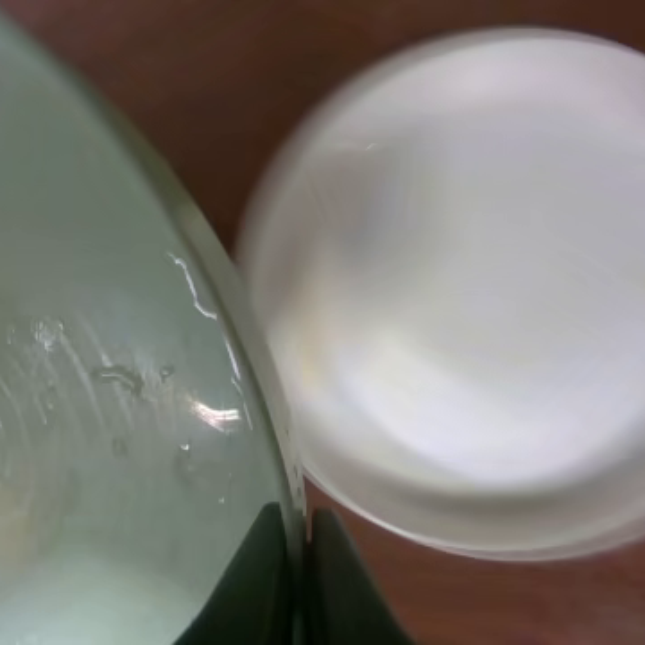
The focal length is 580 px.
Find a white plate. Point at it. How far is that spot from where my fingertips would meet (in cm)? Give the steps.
Where the fingertips would meet: pixel (296, 533), depth ≈ 9.5 cm
White plate: pixel (527, 287), depth ≈ 21.8 cm
Forward = object depth - fingertip depth = 21.8 - 9.5 = 12.3 cm
Right of the fingertips ≈ 8.6 cm
Down from the fingertips ≈ -4.7 cm
Distance = √(forward² + right² + down²) = √(12.3² + 8.6² + (-4.7)²) = 15.7 cm
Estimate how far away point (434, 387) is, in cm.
22.7
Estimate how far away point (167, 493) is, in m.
0.114
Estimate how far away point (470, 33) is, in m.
0.243
